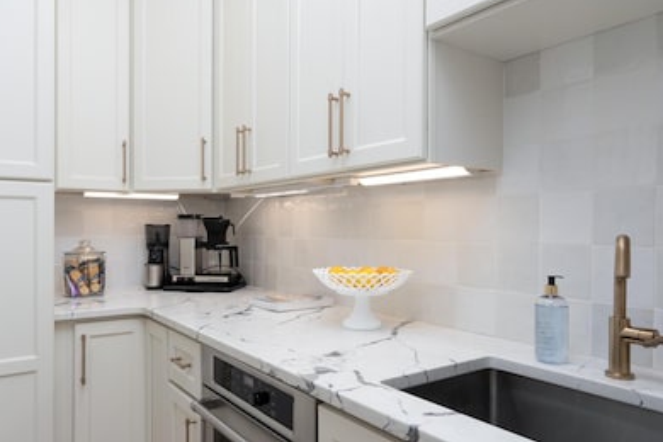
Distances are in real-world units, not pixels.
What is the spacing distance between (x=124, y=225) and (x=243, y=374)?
1.48 m

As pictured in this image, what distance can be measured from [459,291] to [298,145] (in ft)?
2.32

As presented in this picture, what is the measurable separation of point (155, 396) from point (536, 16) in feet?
5.80

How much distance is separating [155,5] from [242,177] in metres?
0.92

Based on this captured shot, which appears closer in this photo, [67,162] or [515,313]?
[515,313]

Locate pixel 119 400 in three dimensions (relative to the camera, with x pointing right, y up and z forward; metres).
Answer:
(-0.84, -0.71, 1.88)

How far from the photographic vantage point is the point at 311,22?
5.18 feet

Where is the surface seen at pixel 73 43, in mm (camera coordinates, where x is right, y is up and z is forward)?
(-1088, 746, 2031)

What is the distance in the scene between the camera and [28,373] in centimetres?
167

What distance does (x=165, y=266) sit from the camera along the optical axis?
97.4 inches

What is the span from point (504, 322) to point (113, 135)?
1762 millimetres

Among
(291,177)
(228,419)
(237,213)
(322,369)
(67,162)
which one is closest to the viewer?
(322,369)

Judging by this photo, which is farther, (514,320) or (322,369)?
(514,320)

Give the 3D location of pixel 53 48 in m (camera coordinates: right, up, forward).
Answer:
(-1.02, 0.63, 1.77)

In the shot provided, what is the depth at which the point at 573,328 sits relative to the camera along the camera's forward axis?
1236 mm

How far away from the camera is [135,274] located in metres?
2.47

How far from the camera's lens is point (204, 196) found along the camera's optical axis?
268 cm

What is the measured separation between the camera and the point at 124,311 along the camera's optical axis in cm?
188

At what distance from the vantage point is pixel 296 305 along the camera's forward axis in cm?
195

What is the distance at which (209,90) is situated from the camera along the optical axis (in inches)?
85.4

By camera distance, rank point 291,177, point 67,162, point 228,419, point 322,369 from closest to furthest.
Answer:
1. point 322,369
2. point 228,419
3. point 291,177
4. point 67,162

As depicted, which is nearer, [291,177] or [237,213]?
[291,177]

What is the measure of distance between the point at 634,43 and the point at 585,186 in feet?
1.10
